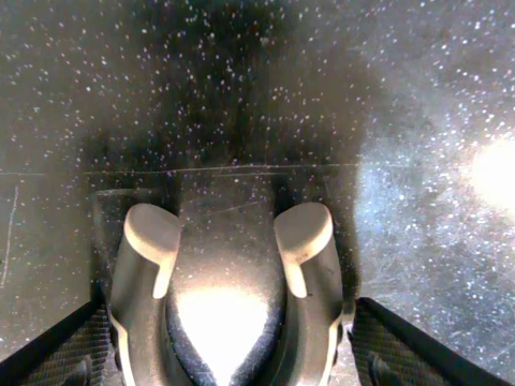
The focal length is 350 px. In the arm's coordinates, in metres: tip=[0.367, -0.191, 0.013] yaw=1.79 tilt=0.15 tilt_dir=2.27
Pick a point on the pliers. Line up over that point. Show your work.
Pliers: at (148, 269)
Going straight down, the gripper lands at: (221, 321)
Offset right in the image ≈ -0.016 m
Offset up in the image ≈ 0.026 m
Image right, in the arm's axes = (cos(yaw), sin(yaw)) = (cos(1.79), sin(1.79)) = (-0.217, 0.976)
Image up, in the arm's axes = (-sin(yaw), cos(yaw)) = (-0.976, -0.217)
Move = offset right × image right + offset up × image up = -0.016 × (-0.217, 0.976) + 0.026 × (-0.976, -0.217) = (-0.022, -0.021) m
New position = tip + move = (0.367, -0.191) + (-0.022, -0.021) = (0.345, -0.212) m
Distance to move = √((-0.022)² + (-0.021)²) = 0.030 m
Lined up to begin with (within 0.02 m)? 0.030 ≥ 0.02, so no
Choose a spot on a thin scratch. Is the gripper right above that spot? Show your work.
Thin scratch: at (15, 174)
Going straight down, the gripper lands at: (221, 321)
Offset right in the image ≈ -0.045 m
Offset up in the image ≈ 0.045 m
Image right, in the arm's axes = (cos(yaw), sin(yaw)) = (cos(1.79), sin(1.79)) = (-0.217, 0.976)
Image up, in the arm's axes = (-sin(yaw), cos(yaw)) = (-0.976, -0.217)
Move = offset right × image right + offset up × image up = -0.045 × (-0.217, 0.976) + 0.045 × (-0.976, -0.217) = (-0.034, -0.054) m
New position = tip + move = (0.367, -0.191) + (-0.034, -0.054) = (0.333, -0.245) m
Distance to move = √((-0.034)² + (-0.054)²) = 0.064 m
Lined up (within 0.02 m)? 0.064 ≥ 0.02, so no
